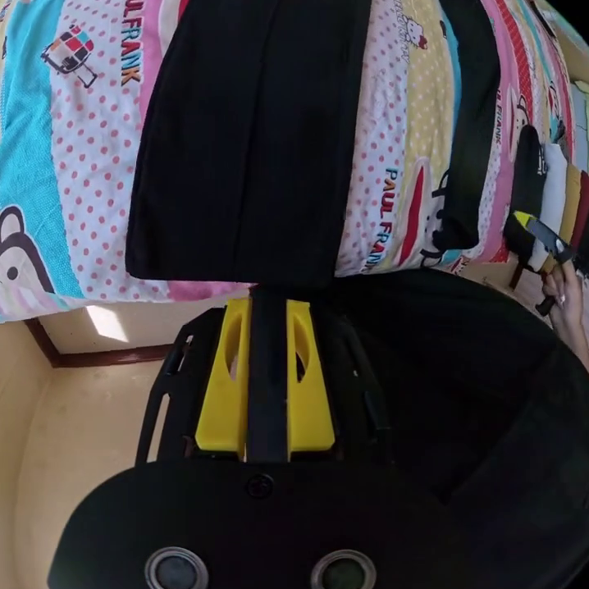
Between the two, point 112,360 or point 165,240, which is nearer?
point 165,240

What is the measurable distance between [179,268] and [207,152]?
0.482 ft

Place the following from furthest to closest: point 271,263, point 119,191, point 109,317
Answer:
1. point 109,317
2. point 271,263
3. point 119,191

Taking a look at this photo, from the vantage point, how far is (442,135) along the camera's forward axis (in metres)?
0.30

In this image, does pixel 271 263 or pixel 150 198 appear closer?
pixel 150 198

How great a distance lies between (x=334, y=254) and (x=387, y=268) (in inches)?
5.99

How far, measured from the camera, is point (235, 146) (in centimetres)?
22.7

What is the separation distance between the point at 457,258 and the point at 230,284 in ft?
1.64

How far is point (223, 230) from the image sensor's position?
10.70 inches

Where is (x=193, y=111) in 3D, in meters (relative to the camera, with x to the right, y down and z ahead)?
(-0.105, -0.204, 0.193)

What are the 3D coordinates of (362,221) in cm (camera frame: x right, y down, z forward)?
(10.2, -10.9, 33.3)

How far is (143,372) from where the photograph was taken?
3.446 ft

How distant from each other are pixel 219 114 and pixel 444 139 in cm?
36.2

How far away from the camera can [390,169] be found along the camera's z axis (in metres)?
0.30

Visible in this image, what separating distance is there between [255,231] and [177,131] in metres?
0.15

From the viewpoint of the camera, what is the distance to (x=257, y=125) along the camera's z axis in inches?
8.74

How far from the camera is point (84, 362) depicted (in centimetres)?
101.8

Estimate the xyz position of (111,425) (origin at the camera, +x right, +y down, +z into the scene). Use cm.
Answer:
(-89.3, 64.1, 79.1)

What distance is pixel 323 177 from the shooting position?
27.2cm

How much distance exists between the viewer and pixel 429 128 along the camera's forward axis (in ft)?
0.94

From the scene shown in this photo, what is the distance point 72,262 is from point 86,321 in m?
1.17

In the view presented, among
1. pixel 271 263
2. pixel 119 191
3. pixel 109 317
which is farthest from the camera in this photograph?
pixel 109 317

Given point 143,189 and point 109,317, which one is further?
point 109,317
